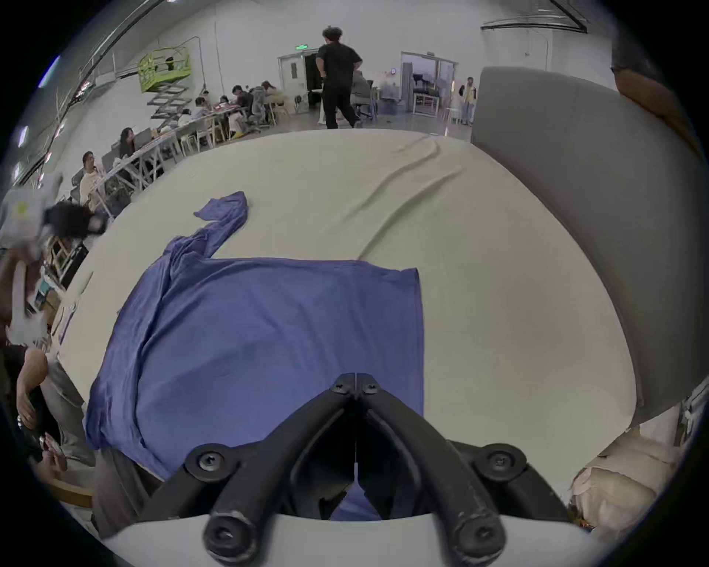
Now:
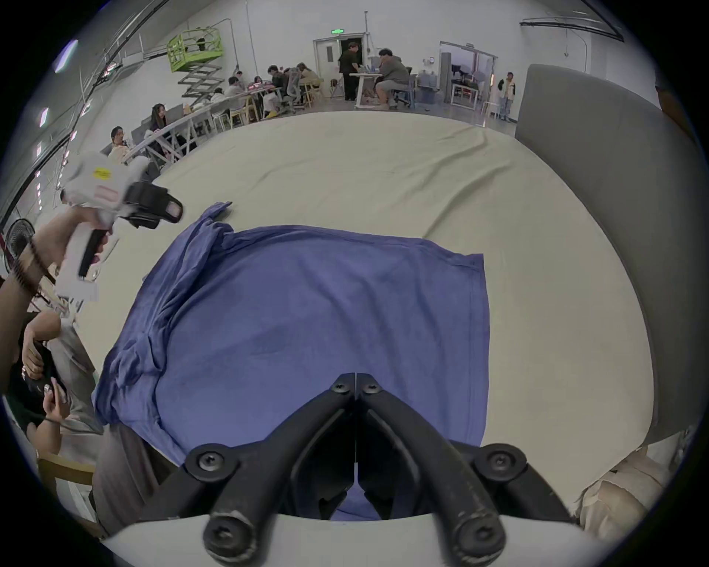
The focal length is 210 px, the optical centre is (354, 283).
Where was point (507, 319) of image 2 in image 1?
[444, 328]
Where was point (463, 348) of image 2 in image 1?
[396, 360]
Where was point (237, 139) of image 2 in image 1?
[201, 165]
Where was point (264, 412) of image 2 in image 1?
[225, 426]
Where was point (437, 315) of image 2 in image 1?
[369, 332]
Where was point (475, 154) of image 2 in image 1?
[424, 165]
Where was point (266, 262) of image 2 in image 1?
[220, 293]
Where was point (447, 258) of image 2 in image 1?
[381, 276]
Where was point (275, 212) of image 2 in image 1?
[229, 243]
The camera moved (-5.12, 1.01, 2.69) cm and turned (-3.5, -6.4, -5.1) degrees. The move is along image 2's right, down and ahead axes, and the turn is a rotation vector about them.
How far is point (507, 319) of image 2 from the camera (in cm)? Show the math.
Same point in image 1: (444, 328)
Lens distortion: too large to triangulate
Estimated depth ≈ 21.4 cm
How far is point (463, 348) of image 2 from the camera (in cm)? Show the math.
Same point in image 1: (396, 360)
Lens distortion: too large to triangulate
Estimated depth ≈ 19.9 cm
